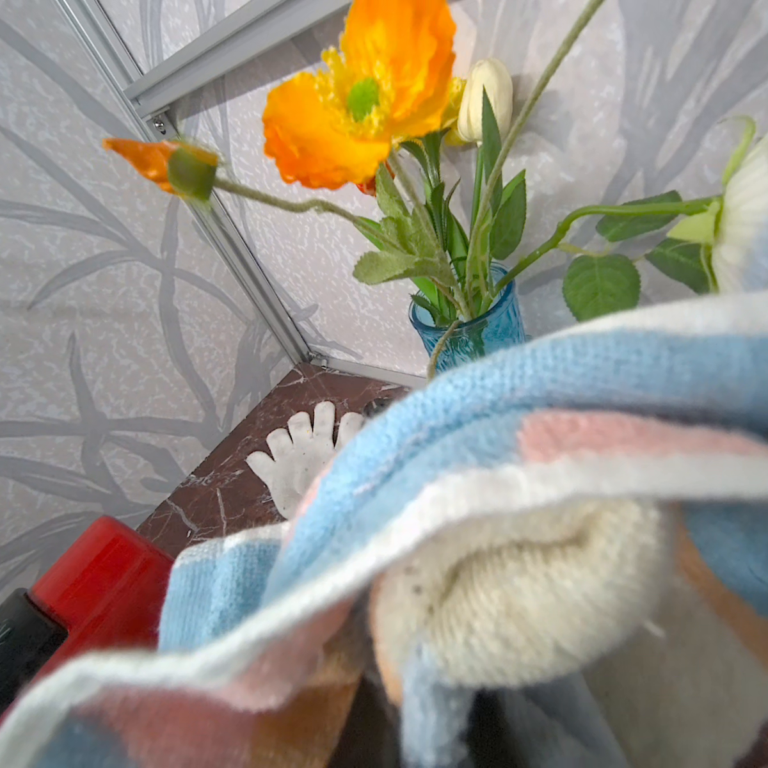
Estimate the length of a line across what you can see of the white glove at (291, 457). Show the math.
Physical size ≈ 13.4 cm
Edges: (268, 488), (333, 405)
Size in the image = √((333 - 268)² + (488 - 405)²) = 105 px
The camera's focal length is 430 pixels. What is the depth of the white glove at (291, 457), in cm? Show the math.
Distance from the camera = focal length × physical size / size in the image = 430 × 13.4 / 105 = 54.9 cm
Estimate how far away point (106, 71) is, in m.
0.514
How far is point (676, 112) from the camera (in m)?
0.270
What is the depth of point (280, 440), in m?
0.605
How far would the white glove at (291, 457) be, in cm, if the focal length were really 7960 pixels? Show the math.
Distance from the camera = focal length × physical size / size in the image = 7960 × 13.4 / 105 = 1015.8 cm
